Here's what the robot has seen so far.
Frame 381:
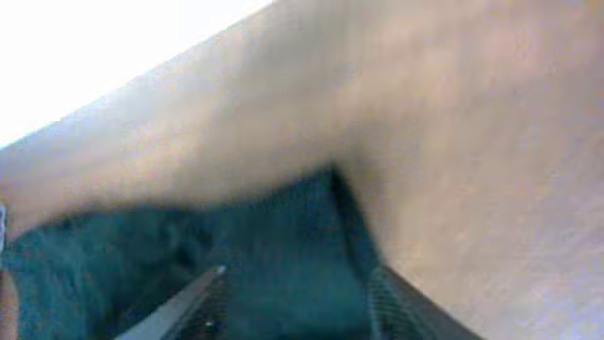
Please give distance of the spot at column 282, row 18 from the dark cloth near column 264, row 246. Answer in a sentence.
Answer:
Measured in 3D, the distance from the spot at column 282, row 18 to the dark cloth near column 264, row 246 is 18.6 cm.
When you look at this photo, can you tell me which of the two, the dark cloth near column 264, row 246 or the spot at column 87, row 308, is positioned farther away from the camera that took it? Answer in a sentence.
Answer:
In this photo, of the dark cloth near column 264, row 246 and the spot at column 87, row 308, the more distant one is the spot at column 87, row 308.
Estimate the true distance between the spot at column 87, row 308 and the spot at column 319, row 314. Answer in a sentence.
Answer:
The distance from the spot at column 87, row 308 to the spot at column 319, row 314 is 29.3 cm.
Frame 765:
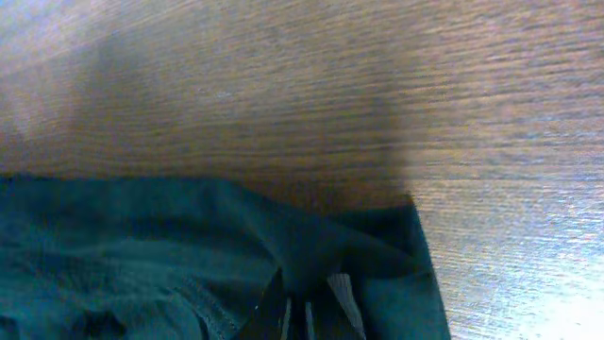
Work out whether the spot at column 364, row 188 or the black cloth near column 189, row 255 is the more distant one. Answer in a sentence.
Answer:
Of the two, the spot at column 364, row 188 and the black cloth near column 189, row 255, the farther is the black cloth near column 189, row 255.
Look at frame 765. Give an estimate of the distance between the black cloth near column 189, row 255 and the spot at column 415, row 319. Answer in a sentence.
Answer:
Going straight from the black cloth near column 189, row 255 to the spot at column 415, row 319 covers 13.4 cm.
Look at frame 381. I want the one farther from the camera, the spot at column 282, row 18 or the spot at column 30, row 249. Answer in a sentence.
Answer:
As for the spot at column 282, row 18 and the spot at column 30, row 249, the farther away is the spot at column 30, row 249.
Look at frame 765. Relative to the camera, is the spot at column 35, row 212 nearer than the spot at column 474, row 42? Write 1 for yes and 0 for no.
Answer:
0
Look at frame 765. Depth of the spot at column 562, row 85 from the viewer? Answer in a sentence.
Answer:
The picture puts the spot at column 562, row 85 at a depth of 10.8 cm.
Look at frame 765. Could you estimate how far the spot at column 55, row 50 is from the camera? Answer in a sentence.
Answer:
From where the picture was taken, the spot at column 55, row 50 is about 26.8 cm away.
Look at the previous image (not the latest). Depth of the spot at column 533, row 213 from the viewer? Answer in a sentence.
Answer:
Measured from the camera, the spot at column 533, row 213 is 14.5 cm away.
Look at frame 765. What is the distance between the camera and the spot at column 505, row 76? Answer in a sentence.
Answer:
Along the camera's viewing axis, the spot at column 505, row 76 is 11.6 cm out.
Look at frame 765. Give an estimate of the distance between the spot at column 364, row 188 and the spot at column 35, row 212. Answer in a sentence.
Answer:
The real-world distance between the spot at column 364, row 188 and the spot at column 35, row 212 is approximately 29.9 cm.
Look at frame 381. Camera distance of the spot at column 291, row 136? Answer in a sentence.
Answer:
The spot at column 291, row 136 sits 23.0 cm from the camera.
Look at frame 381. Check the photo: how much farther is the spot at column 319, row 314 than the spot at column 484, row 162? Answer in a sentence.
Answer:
Relative to the camera, the spot at column 319, row 314 is deeper than the spot at column 484, row 162 by 2.9 cm.
